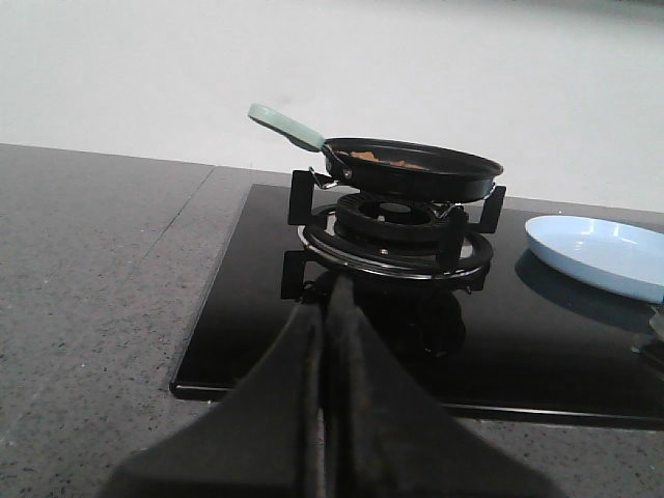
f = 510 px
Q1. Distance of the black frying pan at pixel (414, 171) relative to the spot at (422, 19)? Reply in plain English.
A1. The black frying pan at pixel (414, 171) lies at a distance from the spot at (422, 19) of about 15.2 inches.

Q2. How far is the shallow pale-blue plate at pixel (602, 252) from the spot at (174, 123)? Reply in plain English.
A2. The distance separating the shallow pale-blue plate at pixel (602, 252) and the spot at (174, 123) is roughly 21.8 inches.

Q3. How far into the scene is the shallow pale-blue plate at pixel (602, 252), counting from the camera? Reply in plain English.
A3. From the lens, the shallow pale-blue plate at pixel (602, 252) is about 20.4 inches away.

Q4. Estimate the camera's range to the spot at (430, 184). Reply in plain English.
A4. The spot at (430, 184) lies at roughly 15.1 inches from the camera.

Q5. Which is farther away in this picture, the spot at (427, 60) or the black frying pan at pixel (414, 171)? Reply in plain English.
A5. Between the spot at (427, 60) and the black frying pan at pixel (414, 171), the one lying at greater depth is the spot at (427, 60).

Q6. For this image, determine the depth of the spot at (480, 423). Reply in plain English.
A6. The spot at (480, 423) appears at a camera distance of 10.2 inches.

